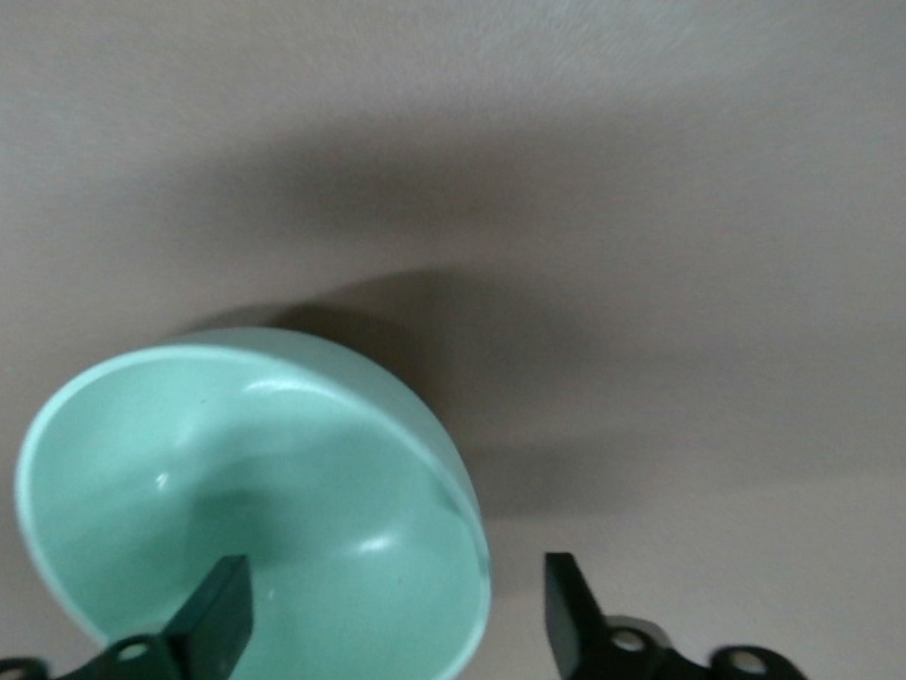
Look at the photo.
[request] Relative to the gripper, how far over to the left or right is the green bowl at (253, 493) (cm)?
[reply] About 5 cm to the left, I think.
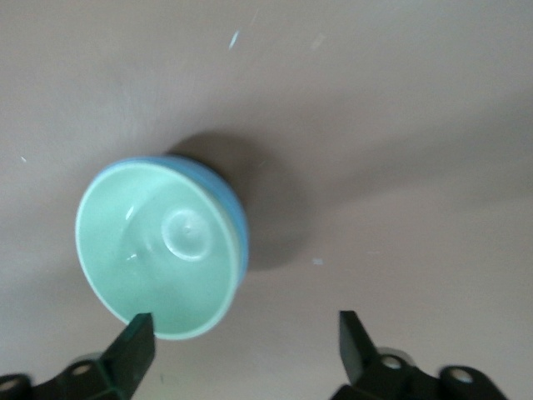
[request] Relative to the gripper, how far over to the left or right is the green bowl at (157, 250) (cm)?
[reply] About 8 cm to the left, I think.
